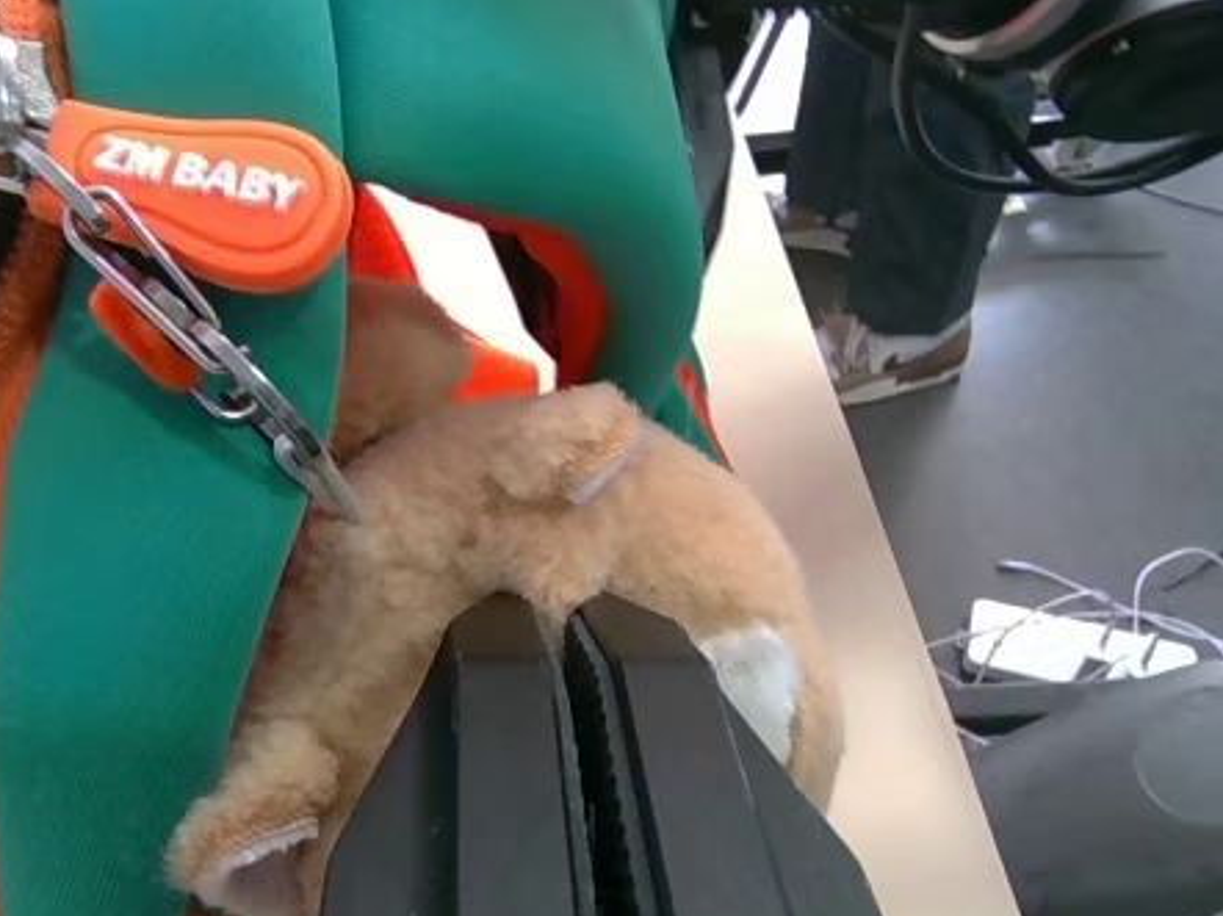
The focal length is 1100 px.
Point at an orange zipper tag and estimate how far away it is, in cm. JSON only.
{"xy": [242, 197], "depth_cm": 8.7}
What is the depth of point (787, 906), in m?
0.062
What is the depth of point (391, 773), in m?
0.071
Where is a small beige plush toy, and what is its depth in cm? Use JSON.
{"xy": [557, 502], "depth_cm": 10.2}
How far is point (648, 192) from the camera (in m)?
0.112
